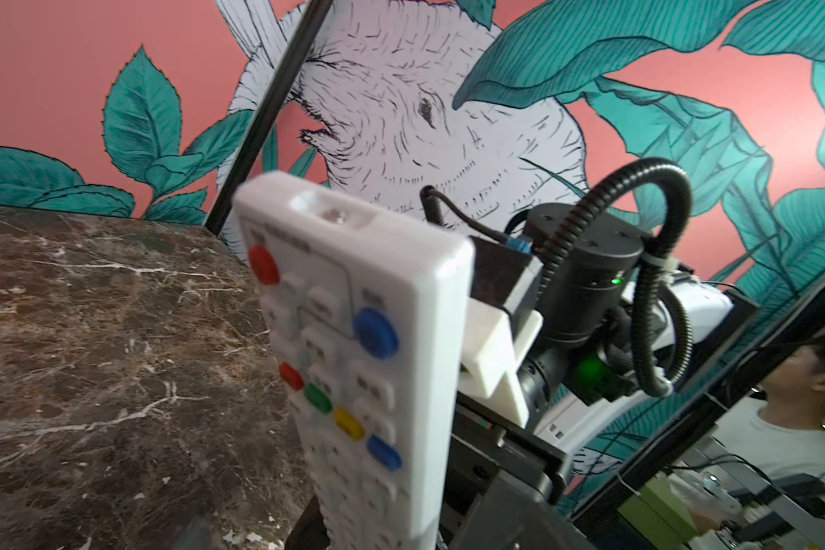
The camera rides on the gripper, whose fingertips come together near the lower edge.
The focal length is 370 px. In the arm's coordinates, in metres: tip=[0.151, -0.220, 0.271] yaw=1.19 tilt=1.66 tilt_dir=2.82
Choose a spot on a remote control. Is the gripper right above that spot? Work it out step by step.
Remote control: at (365, 275)
Spot straight below the gripper: (360, 525)
Offset right in the image ≈ -0.034 m
Offset up in the image ≈ -0.017 m, ignoring height (the point only appears above the landing spot because of the viewpoint)
Image right, in the arm's axes = (cos(yaw), sin(yaw)) = (cos(1.19), sin(1.19)) = (0.372, 0.928)
Image up, in the arm's axes = (-sin(yaw), cos(yaw)) = (-0.928, 0.372)
Move = offset right · image right + offset up · image up = -0.034 · (0.372, 0.928) + (-0.017) · (-0.928, 0.372) = (0.003, -0.038) m
Goal = tip + move = (0.151, -0.220) + (0.003, -0.038) = (0.154, -0.258) m
Length of the move = √(0.003² + (-0.038)²) = 0.038 m
Lined up (within 0.02 m)? 0.038 ≥ 0.02, so no
